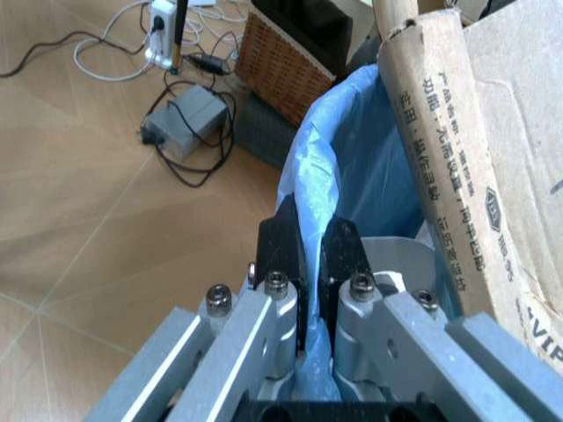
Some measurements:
(1) I want the one farther from the camera, pixel (221, 83) or the cardboard at pixel (457, 149). Answer in JSON.
Solution: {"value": "pixel (221, 83)"}
(2) Give me the range from the camera to pixel (142, 225). (in m) Answer in JSON.
Solution: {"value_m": 0.684}
(3) What's the z-distance of pixel (27, 349) from the camera? (in m) Answer in JSON.
Solution: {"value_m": 0.482}
(4) Can you tell how far pixel (493, 55) is from the camera? (in m) Answer in JSON.
Solution: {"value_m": 0.107}
(5) From where this photo was taken, how far away is pixel (331, 74)? (in m) Answer in JSON.
Solution: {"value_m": 0.851}
(6) Please report the distance between the lens and pixel (256, 28). (in m) Answer in JSON.
Solution: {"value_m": 0.832}
(7) How far does the camera sit from pixel (442, 259)? (in m) Answer in JSON.
Solution: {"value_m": 0.092}
(8) Judging from the image, how far is pixel (27, 349) from the cardboard at pixel (457, 149)? (in m) Answer in JSON.
Solution: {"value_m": 0.652}
